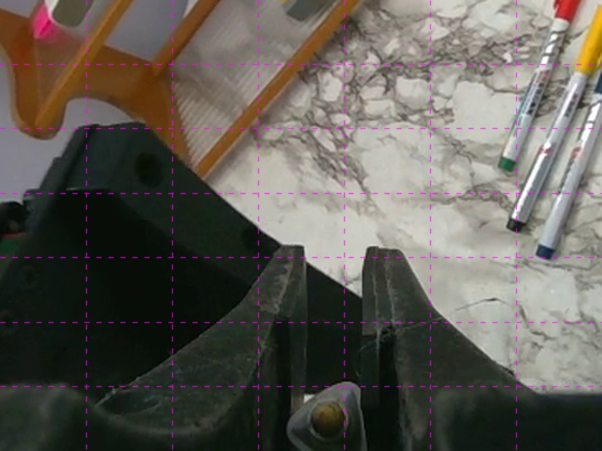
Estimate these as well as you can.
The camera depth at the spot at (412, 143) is 51 cm.
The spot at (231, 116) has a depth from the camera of 69 cm.
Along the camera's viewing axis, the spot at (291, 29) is 64 cm out.
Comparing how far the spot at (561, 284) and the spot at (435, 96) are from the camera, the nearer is the spot at (561, 284).
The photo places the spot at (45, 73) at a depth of 66 cm.
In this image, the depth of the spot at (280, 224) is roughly 62 cm.
